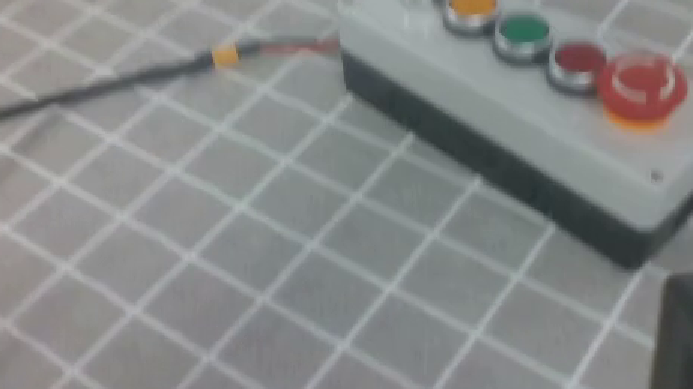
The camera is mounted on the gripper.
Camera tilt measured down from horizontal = 49 degrees
